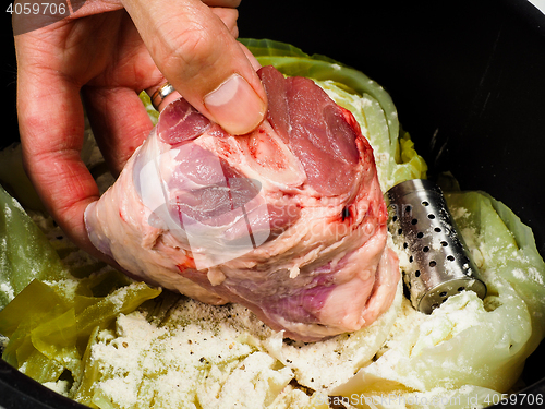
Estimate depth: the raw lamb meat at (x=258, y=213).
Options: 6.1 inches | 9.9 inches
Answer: 9.9 inches
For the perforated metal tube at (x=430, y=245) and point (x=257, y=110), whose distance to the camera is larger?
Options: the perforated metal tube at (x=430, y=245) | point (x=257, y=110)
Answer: the perforated metal tube at (x=430, y=245)
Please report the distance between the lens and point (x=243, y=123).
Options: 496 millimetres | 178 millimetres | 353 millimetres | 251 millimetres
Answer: 251 millimetres
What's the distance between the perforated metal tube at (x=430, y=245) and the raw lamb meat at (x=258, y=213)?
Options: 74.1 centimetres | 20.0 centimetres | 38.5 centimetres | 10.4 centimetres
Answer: 10.4 centimetres
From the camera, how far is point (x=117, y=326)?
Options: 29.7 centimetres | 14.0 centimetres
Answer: 29.7 centimetres
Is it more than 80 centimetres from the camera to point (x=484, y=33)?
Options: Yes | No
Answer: No
